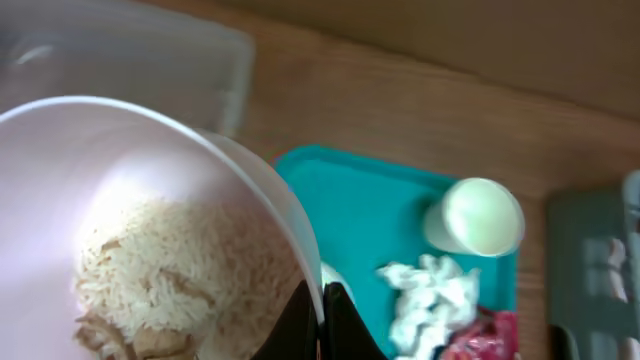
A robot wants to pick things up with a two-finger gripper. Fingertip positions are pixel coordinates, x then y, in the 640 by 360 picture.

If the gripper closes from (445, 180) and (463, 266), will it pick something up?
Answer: Yes

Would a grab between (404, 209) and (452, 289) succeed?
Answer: No

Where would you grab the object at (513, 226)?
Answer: [[450, 181], [482, 263]]

